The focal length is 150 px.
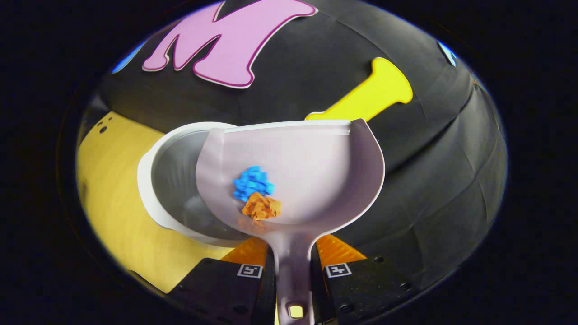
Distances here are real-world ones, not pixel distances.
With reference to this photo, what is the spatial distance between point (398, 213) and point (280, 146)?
653 mm

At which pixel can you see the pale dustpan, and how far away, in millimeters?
[316, 171], 157 millimeters

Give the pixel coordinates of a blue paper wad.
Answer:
(253,181)

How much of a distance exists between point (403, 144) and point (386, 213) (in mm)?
357

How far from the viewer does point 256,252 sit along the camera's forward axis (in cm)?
8.9

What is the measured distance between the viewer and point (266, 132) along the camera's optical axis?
0.575 ft

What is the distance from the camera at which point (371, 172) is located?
0.130 meters

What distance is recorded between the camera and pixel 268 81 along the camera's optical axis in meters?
0.241

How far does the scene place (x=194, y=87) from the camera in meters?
0.225

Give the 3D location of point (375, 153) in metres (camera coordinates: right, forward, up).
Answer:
(0.089, 0.131, 0.015)

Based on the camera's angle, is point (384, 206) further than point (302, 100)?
Yes

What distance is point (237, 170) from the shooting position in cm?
16.7

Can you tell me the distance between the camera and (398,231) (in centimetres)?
48.7

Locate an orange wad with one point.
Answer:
(262, 206)

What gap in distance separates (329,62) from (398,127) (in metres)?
0.274

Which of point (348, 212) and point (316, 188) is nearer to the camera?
point (348, 212)

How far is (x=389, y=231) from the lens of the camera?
1.665 ft

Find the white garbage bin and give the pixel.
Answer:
(167, 180)

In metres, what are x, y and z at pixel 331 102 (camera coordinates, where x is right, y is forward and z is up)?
(0.090, 0.278, 0.157)

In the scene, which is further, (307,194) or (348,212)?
(307,194)

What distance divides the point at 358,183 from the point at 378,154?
40mm
